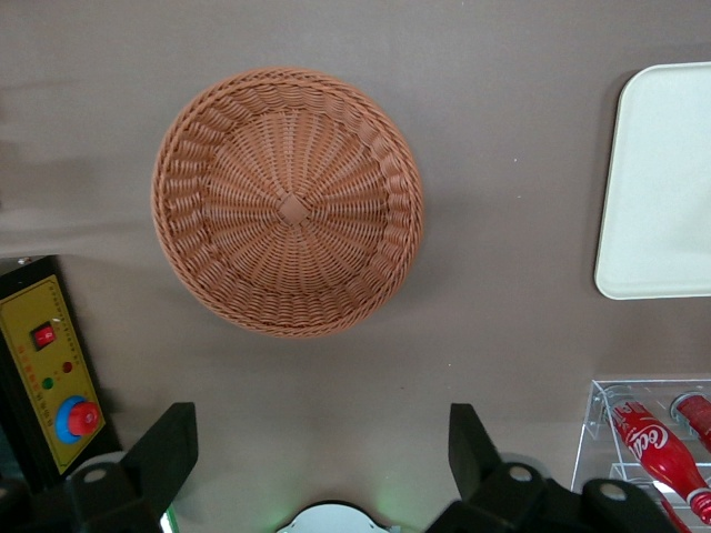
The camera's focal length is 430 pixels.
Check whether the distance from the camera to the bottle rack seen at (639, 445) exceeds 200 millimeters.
yes

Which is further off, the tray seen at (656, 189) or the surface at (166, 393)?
The surface at (166, 393) is further.

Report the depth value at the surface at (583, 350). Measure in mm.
Approximately 572 millimeters.

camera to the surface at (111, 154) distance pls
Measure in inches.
The camera is 19.8 inches from the surface at (111, 154).

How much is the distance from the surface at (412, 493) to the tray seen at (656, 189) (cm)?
About 53.8 centimeters apart.

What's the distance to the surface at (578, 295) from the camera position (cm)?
Its depth is about 54.6 centimeters.

